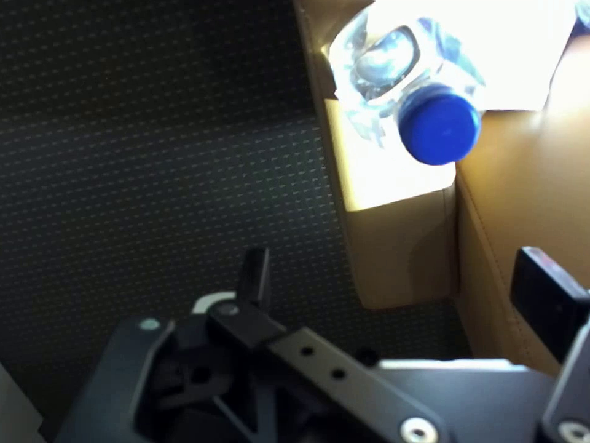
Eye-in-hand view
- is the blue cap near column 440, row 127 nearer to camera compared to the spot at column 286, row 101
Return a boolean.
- true
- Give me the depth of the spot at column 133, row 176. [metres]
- 1.021 metres
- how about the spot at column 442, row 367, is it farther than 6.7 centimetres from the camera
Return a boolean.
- true
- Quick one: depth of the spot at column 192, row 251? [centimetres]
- 110.2 centimetres
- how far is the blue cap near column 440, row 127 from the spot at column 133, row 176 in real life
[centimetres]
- 95.0 centimetres
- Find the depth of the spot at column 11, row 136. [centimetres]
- 98.5 centimetres
